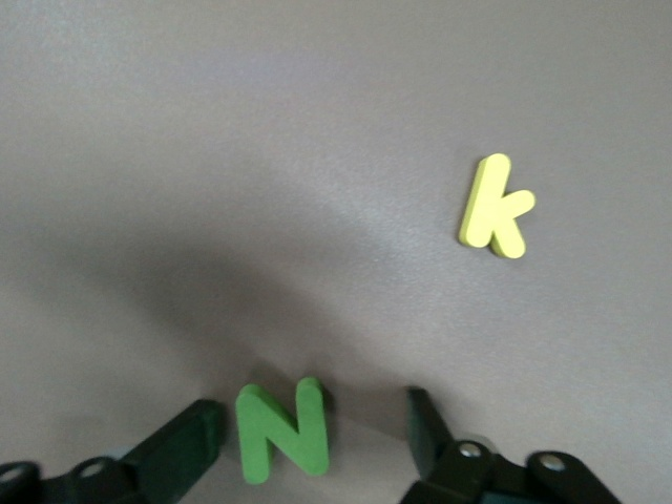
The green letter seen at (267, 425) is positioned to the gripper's left.
